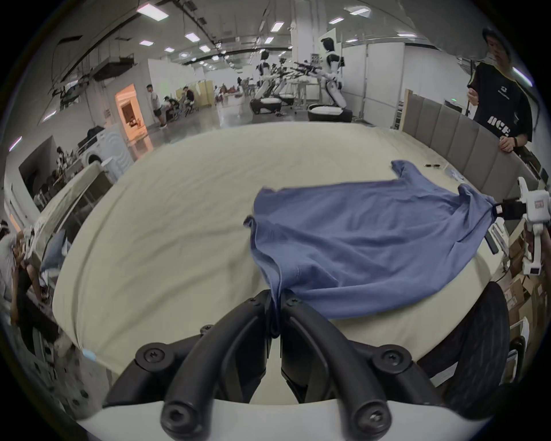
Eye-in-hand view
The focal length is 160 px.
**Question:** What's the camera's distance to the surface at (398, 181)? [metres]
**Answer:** 0.393 m

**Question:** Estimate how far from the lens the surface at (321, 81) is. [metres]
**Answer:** 1.856 m

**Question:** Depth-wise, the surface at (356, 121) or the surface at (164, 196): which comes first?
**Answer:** the surface at (164, 196)

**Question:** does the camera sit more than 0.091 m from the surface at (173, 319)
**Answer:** yes

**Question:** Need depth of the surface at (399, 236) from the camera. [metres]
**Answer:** 0.258 m

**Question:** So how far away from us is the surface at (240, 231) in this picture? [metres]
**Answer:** 0.312 m

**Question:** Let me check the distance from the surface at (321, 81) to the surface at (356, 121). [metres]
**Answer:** 1.335 m

